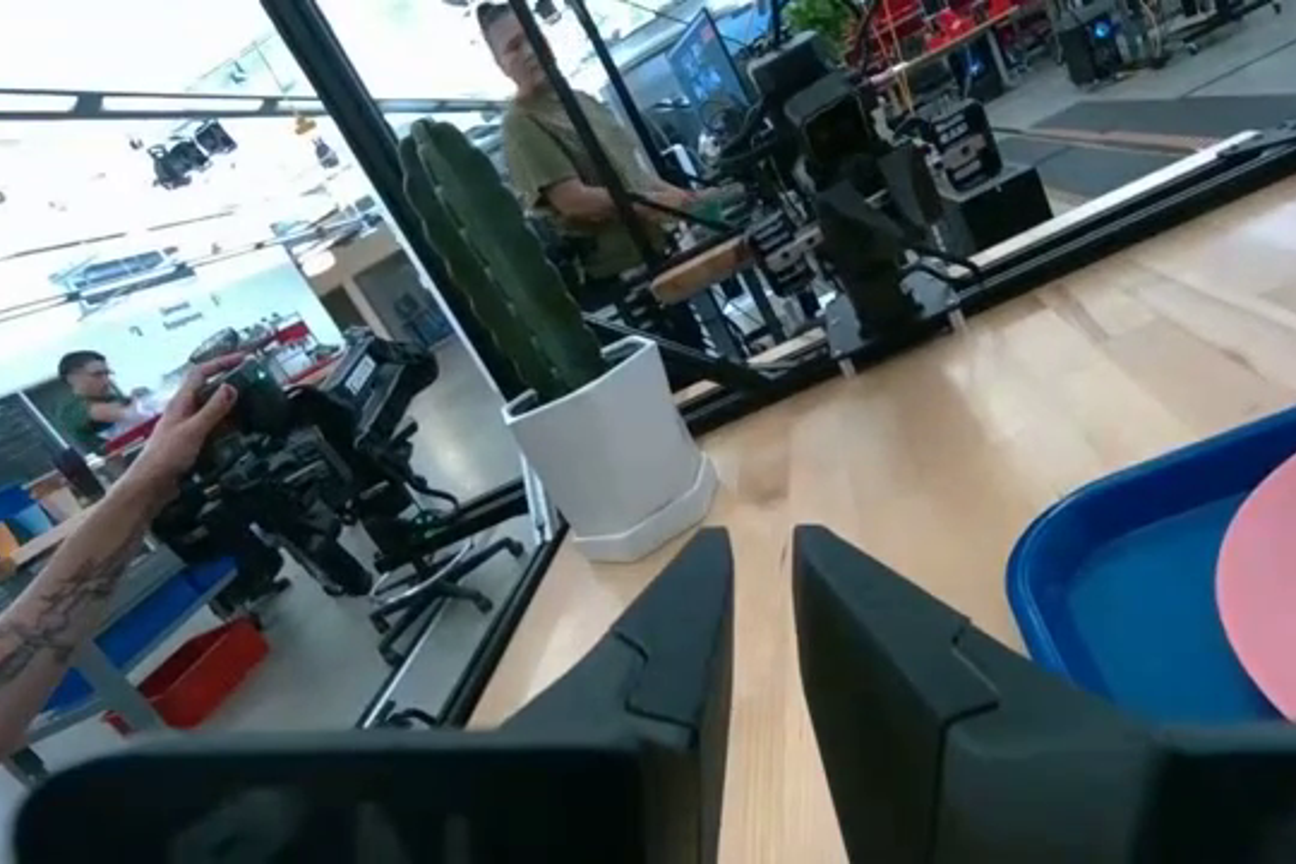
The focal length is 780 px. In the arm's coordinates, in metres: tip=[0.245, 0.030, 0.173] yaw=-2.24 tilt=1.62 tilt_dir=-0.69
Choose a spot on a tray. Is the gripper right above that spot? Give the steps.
Tray: at (1110, 574)
Spot straight below the gripper: below the picture
Offset right in the picture ≈ 0.099 m
Offset up in the picture ≈ 0.210 m
Picture right, in the arm's axes = (cos(yaw), sin(yaw)) = (cos(-2.24), sin(-2.24)) = (-0.620, -0.784)
Picture up, in the arm's axes = (-sin(yaw), cos(yaw)) = (0.784, -0.620)
Move = offset right × picture right + offset up × picture up = 0.099 × (-0.620, -0.784) + 0.210 × (0.784, -0.620) = (0.103, -0.208) m
Target = tip + move = (0.245, 0.030) + (0.103, -0.208) = (0.348, -0.178) m
Distance to move = √(0.103² + (-0.208)²) = 0.232 m
Lined up (within 0.02 m)? 0.232 ≥ 0.02, so no
